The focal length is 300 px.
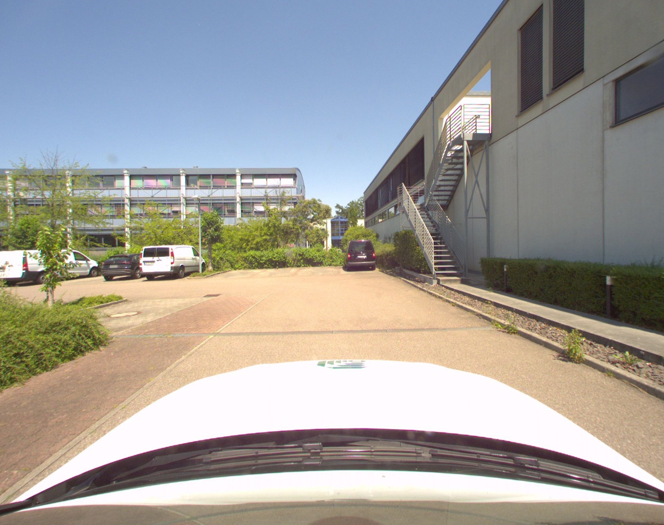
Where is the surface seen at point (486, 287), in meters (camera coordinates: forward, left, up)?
(8.84, -4.59, -0.72)

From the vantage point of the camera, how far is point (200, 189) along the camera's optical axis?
1284 inches

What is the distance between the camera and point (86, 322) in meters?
5.00

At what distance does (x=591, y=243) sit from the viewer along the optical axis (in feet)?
21.8

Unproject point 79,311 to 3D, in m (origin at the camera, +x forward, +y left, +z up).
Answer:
(5.19, 4.27, -0.81)

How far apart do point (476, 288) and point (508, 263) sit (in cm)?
129

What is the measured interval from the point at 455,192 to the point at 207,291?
11615mm

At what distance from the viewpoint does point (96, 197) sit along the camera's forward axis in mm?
26585

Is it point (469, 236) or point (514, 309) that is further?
point (469, 236)

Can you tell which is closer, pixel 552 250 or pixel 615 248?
pixel 615 248

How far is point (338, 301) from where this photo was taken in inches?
337

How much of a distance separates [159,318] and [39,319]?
8.70 ft

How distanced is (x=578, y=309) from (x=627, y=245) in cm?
172

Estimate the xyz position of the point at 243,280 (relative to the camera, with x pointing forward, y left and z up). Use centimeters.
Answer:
(1546, 456, -87)

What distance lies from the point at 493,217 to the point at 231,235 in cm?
1845

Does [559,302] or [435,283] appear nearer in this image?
[559,302]

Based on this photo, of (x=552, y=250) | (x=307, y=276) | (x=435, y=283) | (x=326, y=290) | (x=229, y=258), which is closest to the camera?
(x=552, y=250)

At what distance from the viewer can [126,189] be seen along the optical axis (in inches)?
1261

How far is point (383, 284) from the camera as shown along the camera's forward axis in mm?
11743

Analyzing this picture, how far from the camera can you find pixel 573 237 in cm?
716

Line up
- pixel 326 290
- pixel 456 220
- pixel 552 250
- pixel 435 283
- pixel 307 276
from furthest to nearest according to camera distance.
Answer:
pixel 307 276
pixel 456 220
pixel 326 290
pixel 435 283
pixel 552 250

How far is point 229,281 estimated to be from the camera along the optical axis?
593 inches

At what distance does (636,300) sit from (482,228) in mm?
7120
